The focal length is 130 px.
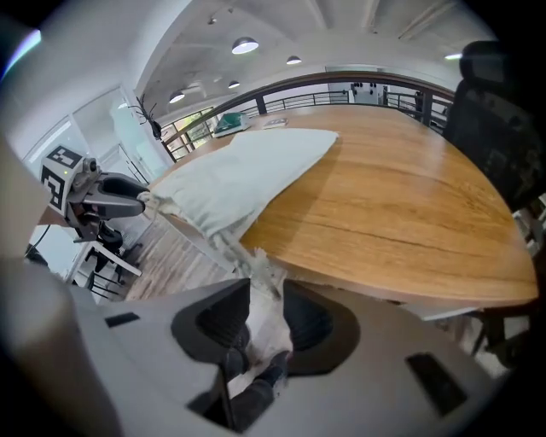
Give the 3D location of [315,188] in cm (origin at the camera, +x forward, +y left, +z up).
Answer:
(12.8, -5.0, 3.2)

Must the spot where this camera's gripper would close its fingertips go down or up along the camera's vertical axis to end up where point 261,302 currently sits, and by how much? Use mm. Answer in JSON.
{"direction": "down", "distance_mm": 464}

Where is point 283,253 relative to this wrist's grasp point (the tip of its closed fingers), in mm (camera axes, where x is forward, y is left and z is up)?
(-16, -19, 28)

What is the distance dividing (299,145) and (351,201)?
12.1 cm

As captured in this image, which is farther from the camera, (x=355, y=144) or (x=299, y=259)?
(x=355, y=144)

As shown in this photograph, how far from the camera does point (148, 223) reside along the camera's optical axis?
1.820 meters

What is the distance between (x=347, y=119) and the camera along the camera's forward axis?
0.306 m

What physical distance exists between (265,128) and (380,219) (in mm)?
444

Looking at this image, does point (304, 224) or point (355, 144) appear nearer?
point (304, 224)

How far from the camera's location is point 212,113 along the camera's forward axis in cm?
113.3

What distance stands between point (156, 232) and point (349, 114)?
2.461 meters

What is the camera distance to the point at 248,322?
65.6 cm

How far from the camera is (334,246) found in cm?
8.3

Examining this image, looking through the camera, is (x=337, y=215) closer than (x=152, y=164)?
Yes

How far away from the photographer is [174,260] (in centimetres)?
117.9

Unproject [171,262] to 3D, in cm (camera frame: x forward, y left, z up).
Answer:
(117.2, 102.6, -46.7)

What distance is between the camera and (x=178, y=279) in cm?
101.3

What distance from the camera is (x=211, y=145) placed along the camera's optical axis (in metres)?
0.471

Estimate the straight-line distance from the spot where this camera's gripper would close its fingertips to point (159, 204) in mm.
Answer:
186

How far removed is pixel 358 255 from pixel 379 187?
0.273 feet

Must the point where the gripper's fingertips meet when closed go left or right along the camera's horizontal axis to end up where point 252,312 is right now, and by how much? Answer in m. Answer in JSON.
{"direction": "left", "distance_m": 0.080}

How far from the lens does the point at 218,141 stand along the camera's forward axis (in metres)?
0.487

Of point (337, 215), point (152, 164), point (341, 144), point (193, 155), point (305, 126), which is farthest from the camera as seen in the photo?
point (152, 164)

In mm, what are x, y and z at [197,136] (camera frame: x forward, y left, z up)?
(5303, 3444, 4118)

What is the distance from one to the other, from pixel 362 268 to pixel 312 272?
3.2 centimetres

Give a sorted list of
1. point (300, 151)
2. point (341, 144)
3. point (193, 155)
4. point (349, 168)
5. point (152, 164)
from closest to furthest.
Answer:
point (349, 168) < point (300, 151) < point (341, 144) < point (193, 155) < point (152, 164)

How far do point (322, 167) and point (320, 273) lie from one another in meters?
0.130
